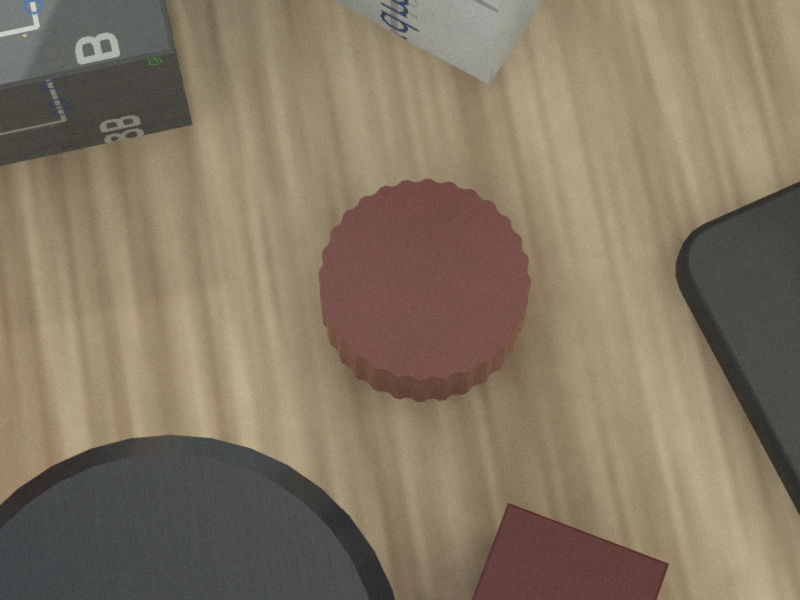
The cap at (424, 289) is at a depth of 40.6cm.
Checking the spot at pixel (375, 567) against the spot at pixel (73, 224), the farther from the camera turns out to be the spot at pixel (73, 224).
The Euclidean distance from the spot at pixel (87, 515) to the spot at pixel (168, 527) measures 1.3cm.
